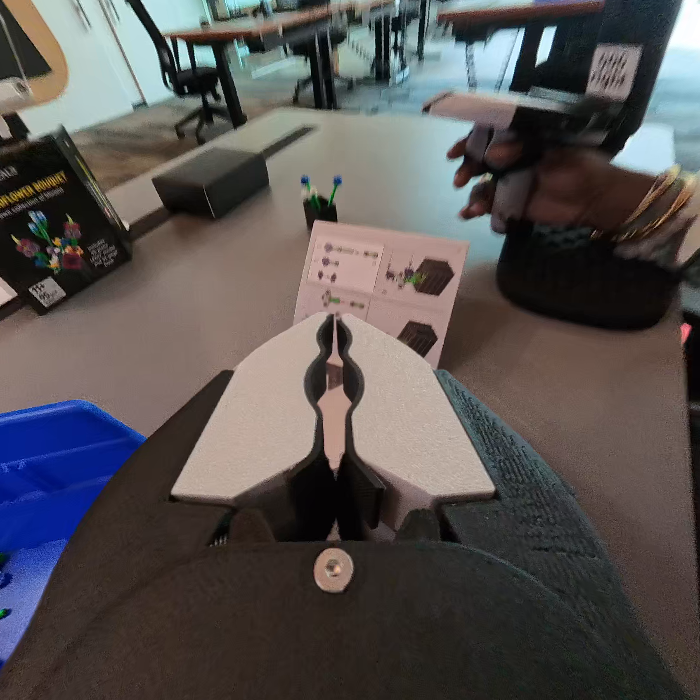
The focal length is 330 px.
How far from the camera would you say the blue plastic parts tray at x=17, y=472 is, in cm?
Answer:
14.3 centimeters
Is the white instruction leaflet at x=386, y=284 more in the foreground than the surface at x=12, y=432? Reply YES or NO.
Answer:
NO
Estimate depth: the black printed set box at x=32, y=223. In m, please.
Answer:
0.299 meters
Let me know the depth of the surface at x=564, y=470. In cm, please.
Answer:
20.0 centimeters
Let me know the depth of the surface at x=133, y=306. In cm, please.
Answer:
33.0 centimeters
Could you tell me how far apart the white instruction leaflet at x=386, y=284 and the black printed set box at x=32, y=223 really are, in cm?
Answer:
34.0 centimeters
